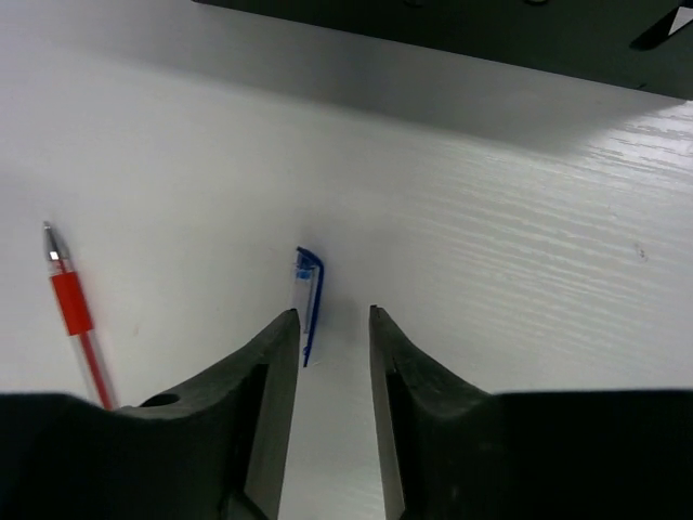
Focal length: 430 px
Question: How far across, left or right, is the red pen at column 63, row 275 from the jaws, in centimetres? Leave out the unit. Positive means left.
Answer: 12.8

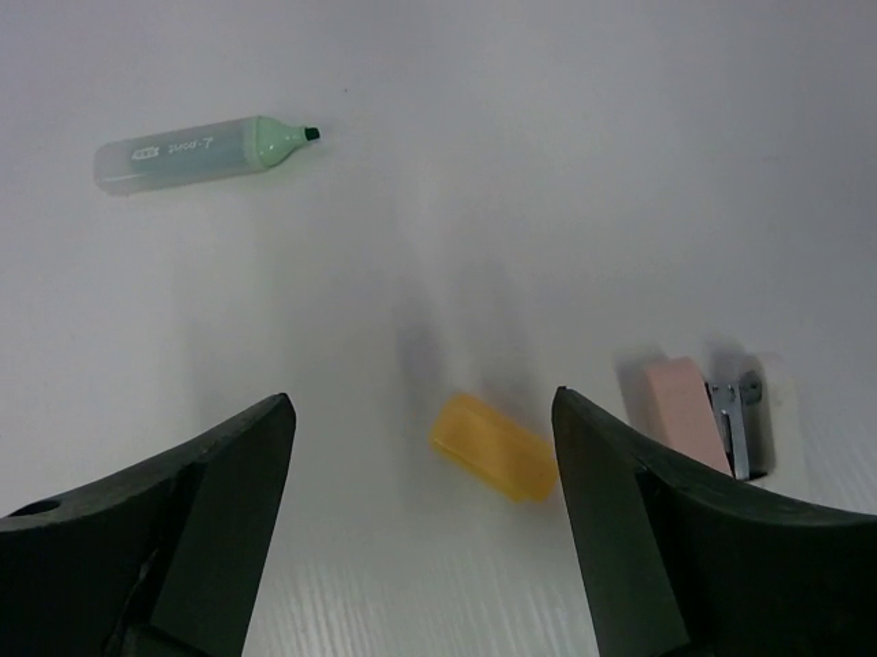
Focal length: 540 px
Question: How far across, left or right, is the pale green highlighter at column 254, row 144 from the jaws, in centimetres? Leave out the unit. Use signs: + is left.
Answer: 7.3

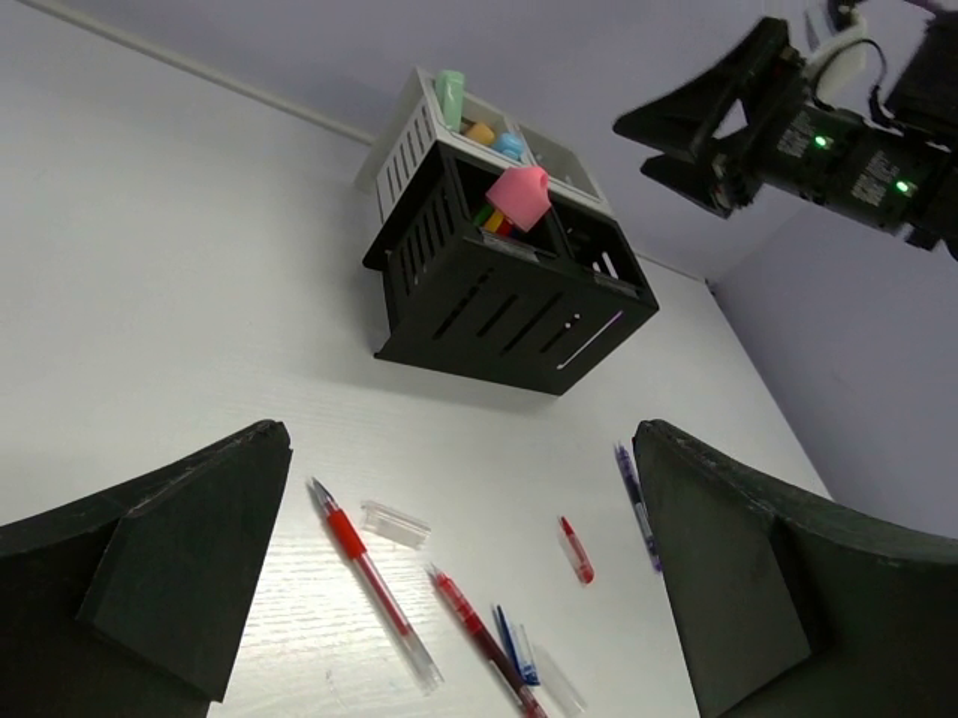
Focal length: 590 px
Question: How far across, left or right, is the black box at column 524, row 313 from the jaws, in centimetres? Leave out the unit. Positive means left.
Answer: -3.7

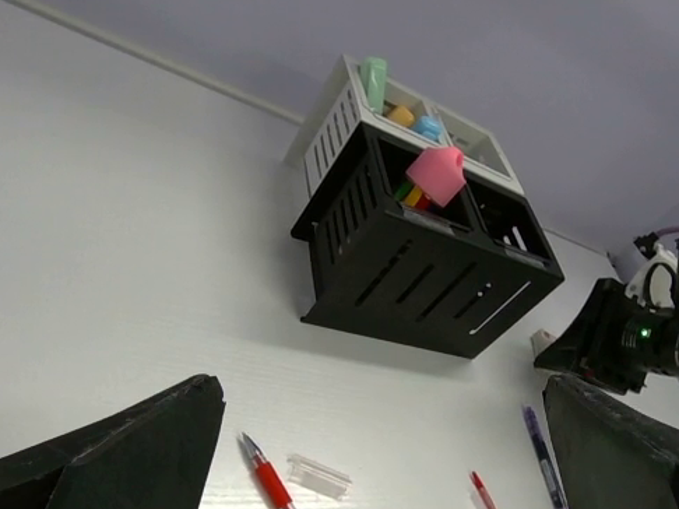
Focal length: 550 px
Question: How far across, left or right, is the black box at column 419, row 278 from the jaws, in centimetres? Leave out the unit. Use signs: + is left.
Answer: -1.9

